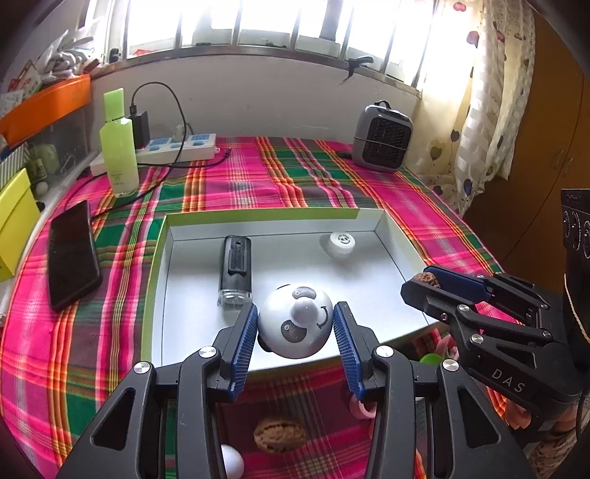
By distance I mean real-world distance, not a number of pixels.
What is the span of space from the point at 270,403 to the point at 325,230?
183 mm

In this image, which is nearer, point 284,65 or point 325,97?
point 284,65

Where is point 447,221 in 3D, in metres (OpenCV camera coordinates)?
(0.278, -0.053, 0.347)

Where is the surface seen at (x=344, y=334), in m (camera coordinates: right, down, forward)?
(0.021, 0.037, 0.093)

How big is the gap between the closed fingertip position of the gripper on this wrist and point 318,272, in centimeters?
8.9

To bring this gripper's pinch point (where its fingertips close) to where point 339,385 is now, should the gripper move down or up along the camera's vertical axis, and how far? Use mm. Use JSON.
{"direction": "down", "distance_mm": 65}

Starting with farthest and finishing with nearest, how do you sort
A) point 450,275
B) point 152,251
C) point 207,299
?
point 152,251 → point 207,299 → point 450,275

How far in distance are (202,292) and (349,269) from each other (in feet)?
0.46

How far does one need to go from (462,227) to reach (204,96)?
625 millimetres

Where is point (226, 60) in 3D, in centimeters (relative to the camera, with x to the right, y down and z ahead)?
(-15.8, -43.7, 36.9)

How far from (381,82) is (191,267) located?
2.219 ft

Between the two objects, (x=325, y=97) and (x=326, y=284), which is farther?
(x=325, y=97)

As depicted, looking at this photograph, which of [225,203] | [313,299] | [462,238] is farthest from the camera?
[462,238]

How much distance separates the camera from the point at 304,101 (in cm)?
49.3

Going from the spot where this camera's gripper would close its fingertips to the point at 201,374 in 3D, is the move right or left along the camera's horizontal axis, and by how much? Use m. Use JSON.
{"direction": "left", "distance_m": 0.032}

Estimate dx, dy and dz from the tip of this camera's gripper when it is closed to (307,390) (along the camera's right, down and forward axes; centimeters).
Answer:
(0.9, 6.4, 0.9)

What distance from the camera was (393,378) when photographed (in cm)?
6.2

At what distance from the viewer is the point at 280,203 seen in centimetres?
28.5

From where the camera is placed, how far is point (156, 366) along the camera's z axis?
0.12 m

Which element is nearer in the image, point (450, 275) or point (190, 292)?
point (450, 275)

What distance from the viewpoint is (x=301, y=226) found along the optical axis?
0.24m

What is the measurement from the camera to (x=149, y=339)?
0.384ft

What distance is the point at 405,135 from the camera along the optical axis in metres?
0.37

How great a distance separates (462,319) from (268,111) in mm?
576

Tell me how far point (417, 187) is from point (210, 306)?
445 millimetres

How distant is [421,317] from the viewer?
0.640 feet

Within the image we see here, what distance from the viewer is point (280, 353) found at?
10.6 cm
